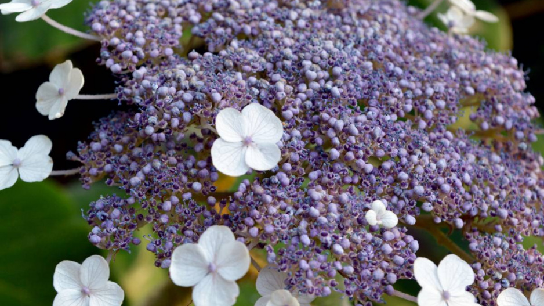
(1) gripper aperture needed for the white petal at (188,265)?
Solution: 1.5 centimetres
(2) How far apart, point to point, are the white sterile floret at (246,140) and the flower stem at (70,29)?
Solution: 9.9 centimetres
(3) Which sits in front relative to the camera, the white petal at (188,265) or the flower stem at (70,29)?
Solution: the white petal
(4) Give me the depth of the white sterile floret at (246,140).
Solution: 27.6 centimetres
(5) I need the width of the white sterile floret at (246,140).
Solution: 2.7 centimetres
